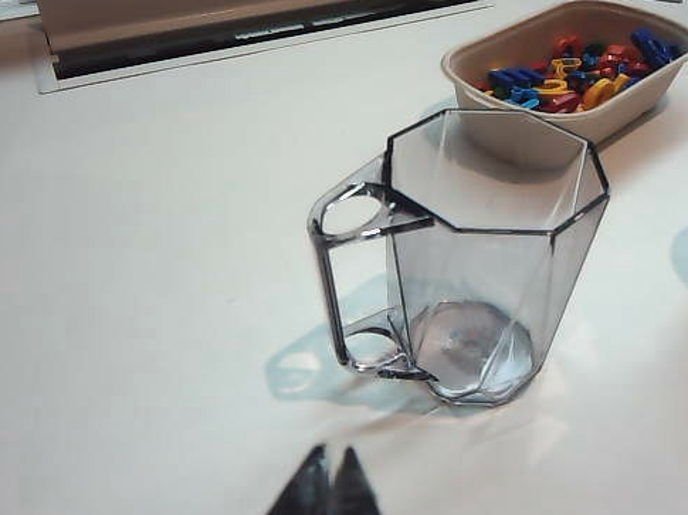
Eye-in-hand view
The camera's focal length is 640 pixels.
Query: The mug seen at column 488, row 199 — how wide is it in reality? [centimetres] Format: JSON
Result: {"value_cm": 9.6}
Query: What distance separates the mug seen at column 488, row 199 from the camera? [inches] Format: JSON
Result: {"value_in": 10.7}
